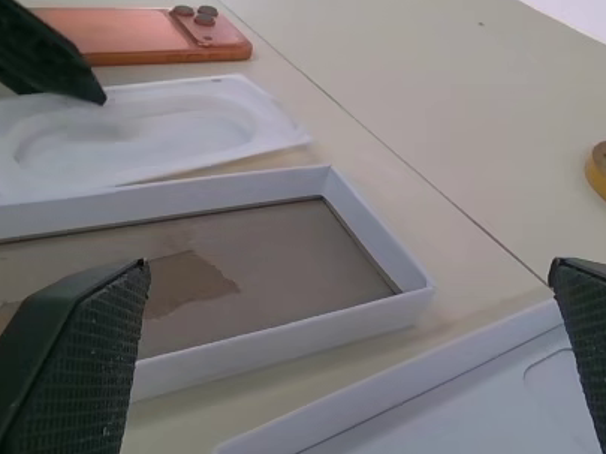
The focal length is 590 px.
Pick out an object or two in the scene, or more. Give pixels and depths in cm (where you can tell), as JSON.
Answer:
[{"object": "phone", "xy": [135, 33]}, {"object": "white box", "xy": [180, 265], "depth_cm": 25.0}]

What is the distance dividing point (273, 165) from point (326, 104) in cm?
9.6

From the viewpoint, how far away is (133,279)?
96 mm

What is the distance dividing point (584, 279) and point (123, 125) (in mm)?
285

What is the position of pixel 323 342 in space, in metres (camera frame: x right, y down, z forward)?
(0.008, 0.044, 0.227)

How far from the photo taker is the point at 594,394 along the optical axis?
3.46 inches

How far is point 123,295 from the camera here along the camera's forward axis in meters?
0.090

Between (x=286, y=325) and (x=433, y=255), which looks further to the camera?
(x=433, y=255)

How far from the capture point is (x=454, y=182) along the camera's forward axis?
35.6 centimetres

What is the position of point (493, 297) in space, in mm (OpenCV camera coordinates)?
(89, 33, 277)

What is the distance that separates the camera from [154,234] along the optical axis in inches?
10.31

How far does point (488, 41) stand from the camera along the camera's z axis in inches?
22.91

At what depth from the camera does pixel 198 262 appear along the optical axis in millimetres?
254

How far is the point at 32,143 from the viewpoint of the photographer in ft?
0.969

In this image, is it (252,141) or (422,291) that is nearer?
(422,291)

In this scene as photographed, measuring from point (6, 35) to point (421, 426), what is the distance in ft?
0.870

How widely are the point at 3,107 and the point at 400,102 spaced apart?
261mm

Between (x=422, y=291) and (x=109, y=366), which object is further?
(x=422, y=291)
